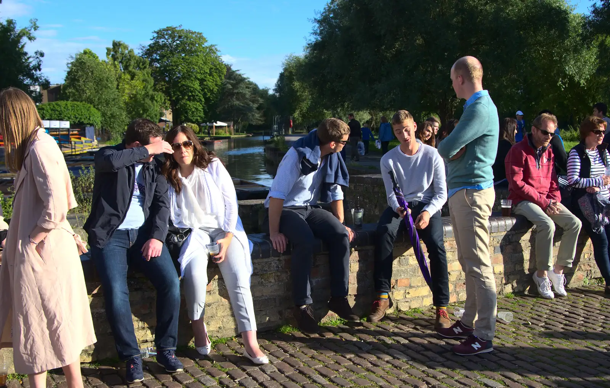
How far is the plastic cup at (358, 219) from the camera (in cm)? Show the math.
Edges: (357, 208), (357, 228)
True size ≈ 19.4 cm
Apparent size = 228 - 208 = 20 px
Focal length ≈ 540 px
Distance from the camera = focal length · true size / apparent size = 540 · 19.4 / 20 = 523.8 cm
